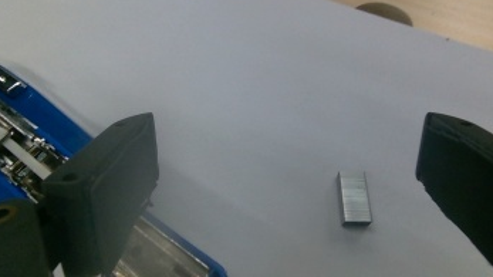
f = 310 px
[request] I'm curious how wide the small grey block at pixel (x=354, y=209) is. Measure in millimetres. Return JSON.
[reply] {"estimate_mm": 13}
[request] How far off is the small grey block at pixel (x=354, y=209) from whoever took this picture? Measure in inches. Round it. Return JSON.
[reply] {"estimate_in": 6}
